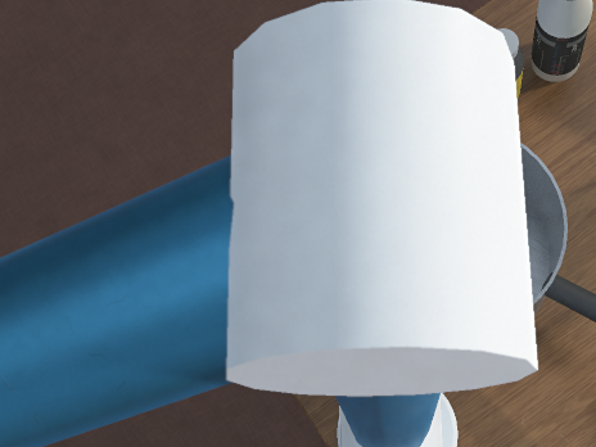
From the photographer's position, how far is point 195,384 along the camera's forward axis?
291mm

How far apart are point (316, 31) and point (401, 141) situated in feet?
0.13

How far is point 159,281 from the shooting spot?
272mm

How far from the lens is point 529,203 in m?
0.96

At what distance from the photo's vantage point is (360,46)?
249 millimetres

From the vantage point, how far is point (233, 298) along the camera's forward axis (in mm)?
255

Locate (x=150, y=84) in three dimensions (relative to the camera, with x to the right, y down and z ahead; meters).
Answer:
(-0.296, -0.281, 1.945)

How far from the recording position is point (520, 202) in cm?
26.5

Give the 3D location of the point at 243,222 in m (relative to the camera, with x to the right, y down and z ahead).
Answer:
(-0.015, 0.000, 0.257)

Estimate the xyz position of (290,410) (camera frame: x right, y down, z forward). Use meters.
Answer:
(-0.012, 0.332, 1.698)

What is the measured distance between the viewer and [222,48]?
6.376 feet

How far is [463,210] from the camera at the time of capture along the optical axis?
9.40 inches

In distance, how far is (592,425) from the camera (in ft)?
2.93
